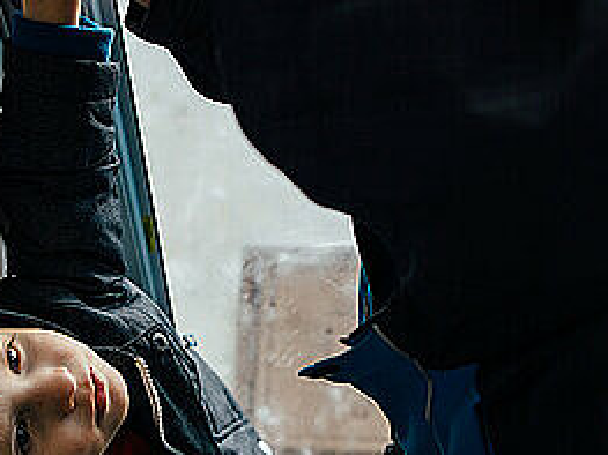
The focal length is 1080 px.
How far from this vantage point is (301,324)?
1.25 m

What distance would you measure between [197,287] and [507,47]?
2.69ft

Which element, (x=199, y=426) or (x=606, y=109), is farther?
(x=199, y=426)

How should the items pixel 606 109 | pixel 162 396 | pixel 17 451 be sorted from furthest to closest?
1. pixel 162 396
2. pixel 17 451
3. pixel 606 109

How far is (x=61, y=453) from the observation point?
750 mm

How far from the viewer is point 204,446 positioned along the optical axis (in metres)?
0.93

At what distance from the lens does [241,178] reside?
3.65 feet

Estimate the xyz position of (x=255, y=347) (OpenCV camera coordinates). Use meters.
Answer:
(-0.06, 0.14, 1.28)

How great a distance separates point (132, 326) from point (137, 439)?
11cm

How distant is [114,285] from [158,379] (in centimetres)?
10

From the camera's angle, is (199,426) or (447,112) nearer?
(447,112)

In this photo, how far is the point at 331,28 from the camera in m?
0.46

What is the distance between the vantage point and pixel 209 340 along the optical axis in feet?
4.19

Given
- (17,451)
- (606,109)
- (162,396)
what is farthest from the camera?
(162,396)

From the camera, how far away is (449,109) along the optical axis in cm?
45

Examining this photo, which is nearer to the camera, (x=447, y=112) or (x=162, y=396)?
(x=447, y=112)

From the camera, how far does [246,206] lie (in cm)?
114

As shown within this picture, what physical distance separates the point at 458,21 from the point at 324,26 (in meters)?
0.05

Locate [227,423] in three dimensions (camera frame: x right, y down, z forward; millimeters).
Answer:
(-70, 181, 990)

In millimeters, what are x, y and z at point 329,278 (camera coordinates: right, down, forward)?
(27, 56, 1201)

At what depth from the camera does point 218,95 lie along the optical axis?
0.70 m

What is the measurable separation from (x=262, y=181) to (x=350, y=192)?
622mm

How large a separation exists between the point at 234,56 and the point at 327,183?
0.23 ft
